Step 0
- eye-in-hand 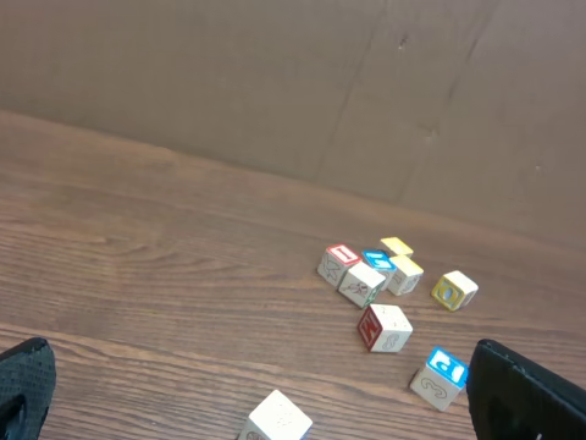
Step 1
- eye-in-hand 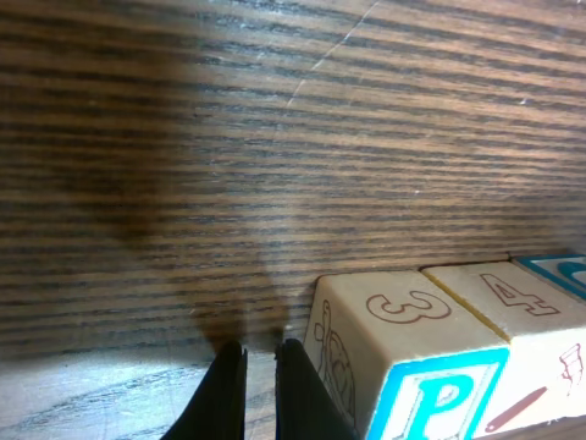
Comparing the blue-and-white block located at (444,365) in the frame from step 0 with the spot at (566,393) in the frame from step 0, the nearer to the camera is the spot at (566,393) in the frame from step 0.
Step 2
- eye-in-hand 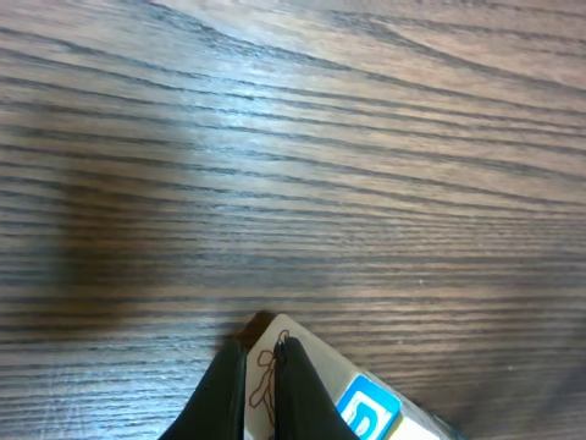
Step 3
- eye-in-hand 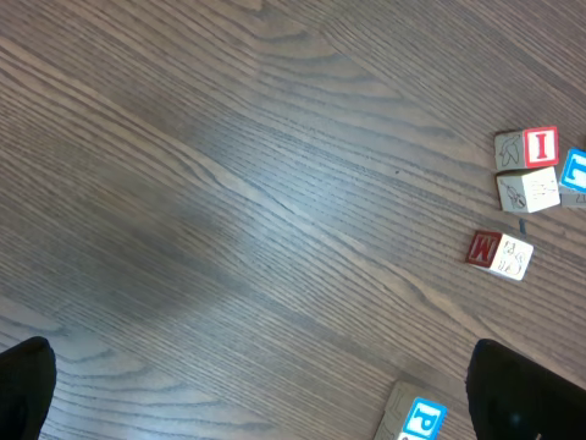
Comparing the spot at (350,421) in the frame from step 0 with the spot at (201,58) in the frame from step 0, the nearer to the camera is the spot at (350,421) in the frame from step 0.
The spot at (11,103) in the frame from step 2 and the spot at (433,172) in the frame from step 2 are 13 cm apart.
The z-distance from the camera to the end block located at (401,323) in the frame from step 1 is 8 cm.
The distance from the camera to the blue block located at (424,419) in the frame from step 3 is 32 cm.
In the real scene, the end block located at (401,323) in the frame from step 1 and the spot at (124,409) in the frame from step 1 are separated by 7 cm, point to point.
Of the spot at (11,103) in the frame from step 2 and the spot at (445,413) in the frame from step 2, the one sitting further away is the spot at (445,413) in the frame from step 2.
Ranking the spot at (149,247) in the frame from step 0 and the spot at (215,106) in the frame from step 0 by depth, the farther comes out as the spot at (215,106) in the frame from step 0.
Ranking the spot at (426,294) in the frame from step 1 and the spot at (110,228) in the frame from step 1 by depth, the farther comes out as the spot at (426,294) in the frame from step 1.
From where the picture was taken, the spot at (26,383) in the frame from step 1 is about 8 cm away.
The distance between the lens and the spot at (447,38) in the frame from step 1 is 8 cm.
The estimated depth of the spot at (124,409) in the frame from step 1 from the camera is 9 cm.
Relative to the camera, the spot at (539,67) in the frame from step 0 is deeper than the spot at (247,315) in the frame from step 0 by 25 cm.
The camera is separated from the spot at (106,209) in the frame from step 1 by 7 cm.
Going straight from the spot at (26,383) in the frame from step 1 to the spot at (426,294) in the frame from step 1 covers 9 cm.
